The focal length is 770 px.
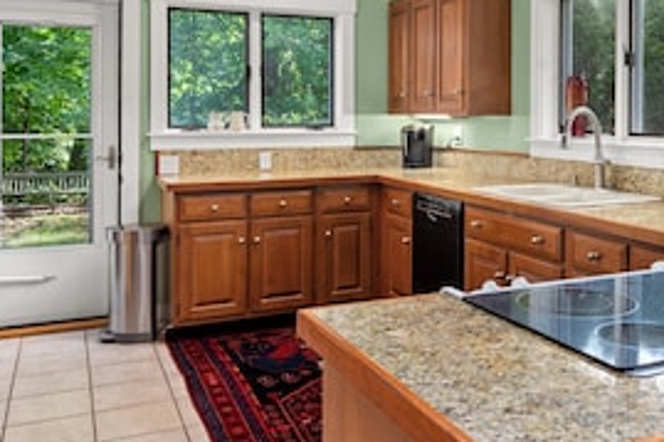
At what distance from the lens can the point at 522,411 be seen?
1.02m

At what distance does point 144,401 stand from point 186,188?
1.26 m

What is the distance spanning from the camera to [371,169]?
5428 millimetres

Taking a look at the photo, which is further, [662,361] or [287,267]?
[287,267]

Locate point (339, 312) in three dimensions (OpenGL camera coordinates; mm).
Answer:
(23, -176, -1564)

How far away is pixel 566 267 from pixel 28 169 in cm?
348

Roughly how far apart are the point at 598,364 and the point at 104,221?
14.5ft

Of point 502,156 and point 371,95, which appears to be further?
point 371,95

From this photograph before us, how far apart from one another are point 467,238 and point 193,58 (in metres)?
2.46

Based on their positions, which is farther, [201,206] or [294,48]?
[294,48]

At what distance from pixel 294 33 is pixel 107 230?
1.82 m

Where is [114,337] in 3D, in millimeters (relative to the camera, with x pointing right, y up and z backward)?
(-1215, -650, -4816)

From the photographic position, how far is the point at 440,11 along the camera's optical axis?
4.83m

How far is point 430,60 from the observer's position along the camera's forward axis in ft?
16.3

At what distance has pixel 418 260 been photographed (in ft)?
14.3

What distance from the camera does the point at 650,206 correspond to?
3.20 m

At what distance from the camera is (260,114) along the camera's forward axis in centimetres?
543

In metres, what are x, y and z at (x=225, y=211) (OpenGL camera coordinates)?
(-0.59, 0.07, -4.70)

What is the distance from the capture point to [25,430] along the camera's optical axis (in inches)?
139

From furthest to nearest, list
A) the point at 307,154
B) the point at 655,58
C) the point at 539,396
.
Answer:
the point at 307,154
the point at 655,58
the point at 539,396

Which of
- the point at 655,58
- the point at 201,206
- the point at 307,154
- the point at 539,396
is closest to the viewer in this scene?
the point at 539,396

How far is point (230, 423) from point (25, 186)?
2406 mm

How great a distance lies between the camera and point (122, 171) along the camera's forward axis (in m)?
5.10
